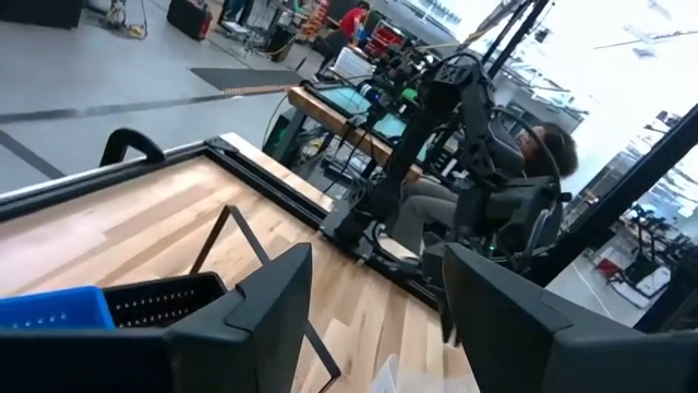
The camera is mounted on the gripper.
(1) Align with the black basket at (148,304): left or right?
Solution: Left
(2) Is the blue basket at (69,309) leftward or rightward of the gripper?
Solution: Left
